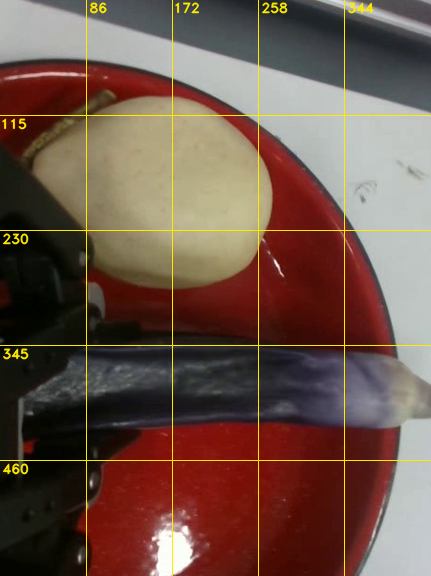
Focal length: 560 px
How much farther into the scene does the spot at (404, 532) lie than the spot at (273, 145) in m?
0.04
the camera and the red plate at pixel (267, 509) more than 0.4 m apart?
No.
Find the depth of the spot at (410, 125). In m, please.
0.29
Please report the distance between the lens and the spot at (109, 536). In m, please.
0.22
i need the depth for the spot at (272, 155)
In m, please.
0.22
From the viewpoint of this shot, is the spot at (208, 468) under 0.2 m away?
No.
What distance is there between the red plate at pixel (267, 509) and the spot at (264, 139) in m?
0.15
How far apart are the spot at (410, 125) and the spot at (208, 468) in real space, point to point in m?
0.19
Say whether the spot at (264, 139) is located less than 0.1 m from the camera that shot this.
No.
